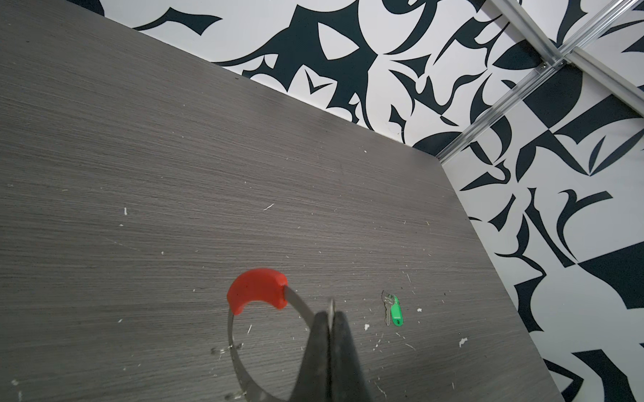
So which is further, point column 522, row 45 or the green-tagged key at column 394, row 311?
Point column 522, row 45.
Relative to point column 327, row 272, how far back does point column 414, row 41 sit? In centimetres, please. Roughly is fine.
About 19 centimetres.
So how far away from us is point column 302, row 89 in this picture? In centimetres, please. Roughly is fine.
About 65 centimetres.
